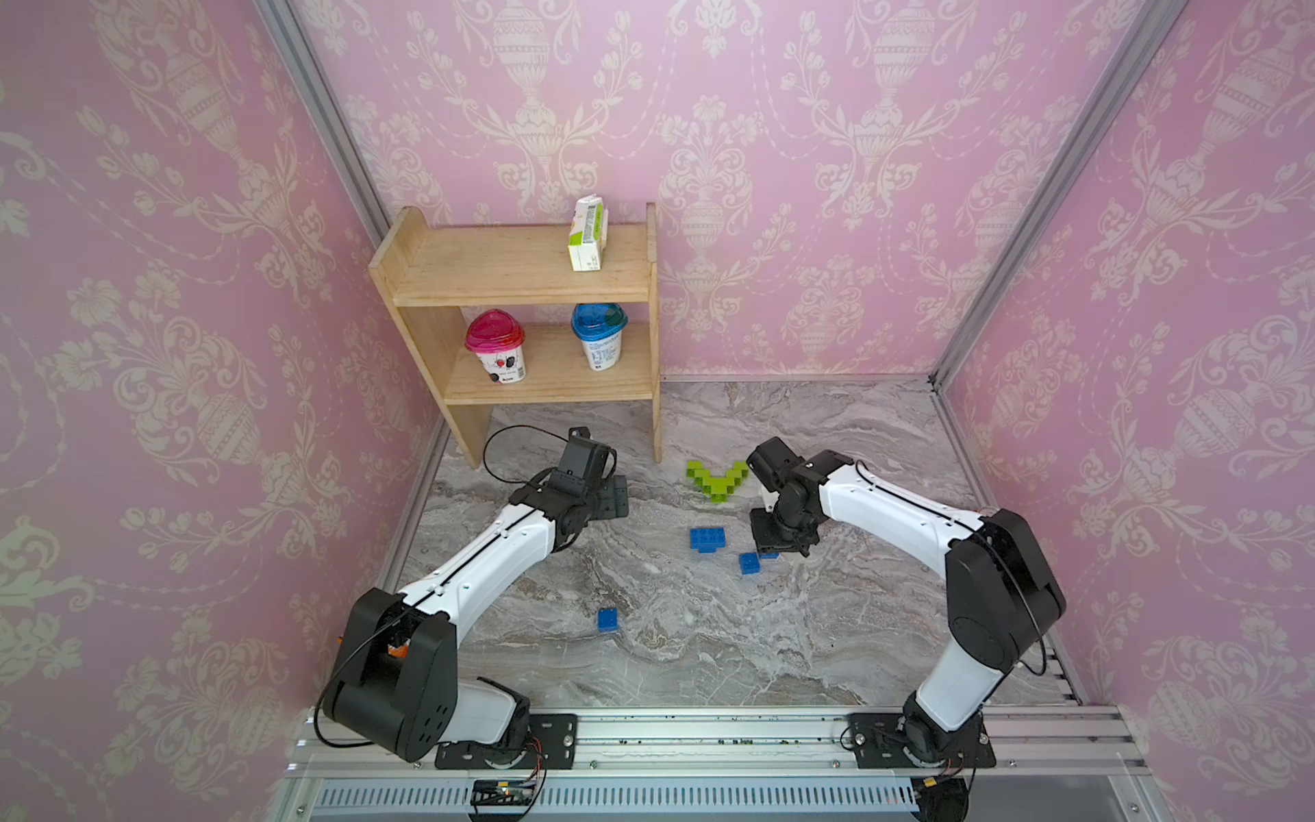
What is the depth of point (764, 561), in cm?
93.1
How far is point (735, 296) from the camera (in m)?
1.08
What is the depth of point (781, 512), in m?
0.75
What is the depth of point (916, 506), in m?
0.55
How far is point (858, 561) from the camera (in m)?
0.93
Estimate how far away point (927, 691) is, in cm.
63.8
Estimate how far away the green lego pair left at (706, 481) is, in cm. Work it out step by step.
Actual size: about 10.0 cm
Edge pixels: (685, 468), (728, 494)
Size in the image = sqrt((728 - 685)^2 + (494 - 468)^2) = 50 px
Focal length: about 510 px
Distance from the camera = focal length * actual size / size in the image = 510 * 10.0 / 50 = 102.0 cm
